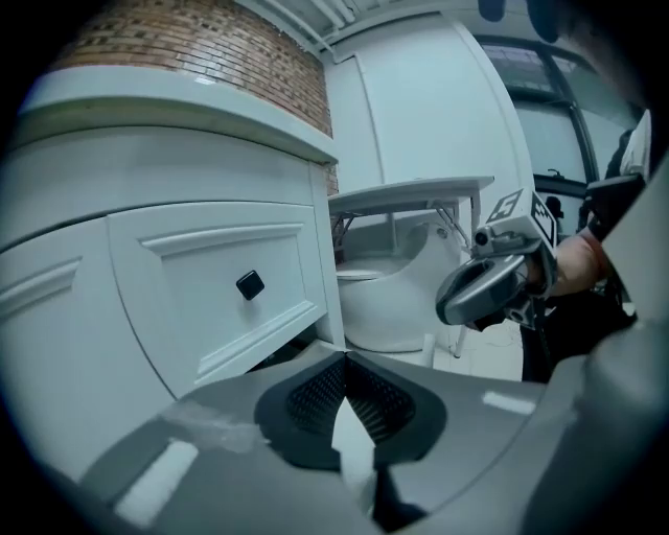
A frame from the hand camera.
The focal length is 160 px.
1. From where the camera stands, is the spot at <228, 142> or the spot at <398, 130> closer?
the spot at <228, 142>
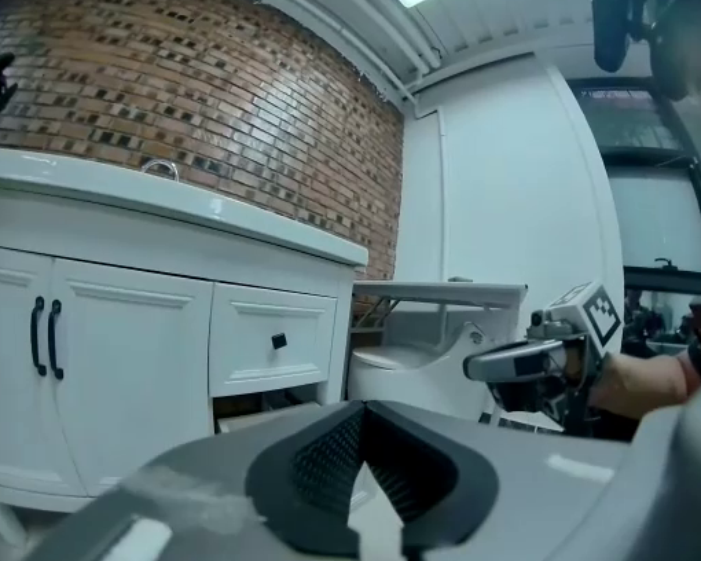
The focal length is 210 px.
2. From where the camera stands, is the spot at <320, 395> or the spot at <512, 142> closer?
the spot at <320, 395>
